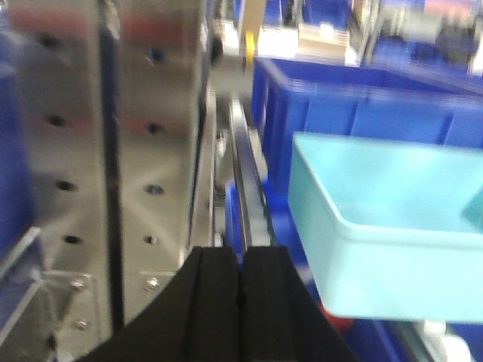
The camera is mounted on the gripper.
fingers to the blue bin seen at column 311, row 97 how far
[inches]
15.7 in

